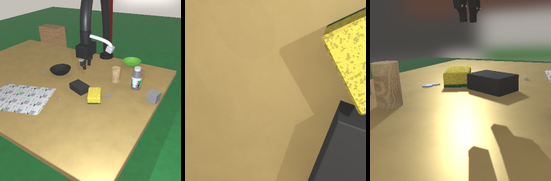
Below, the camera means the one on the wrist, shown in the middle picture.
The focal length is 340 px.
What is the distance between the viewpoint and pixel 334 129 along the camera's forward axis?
220 millimetres

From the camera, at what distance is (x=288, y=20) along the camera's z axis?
233 mm

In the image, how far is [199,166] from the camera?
30.0cm

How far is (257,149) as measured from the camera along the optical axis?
0.921 feet

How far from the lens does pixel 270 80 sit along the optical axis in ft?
0.832
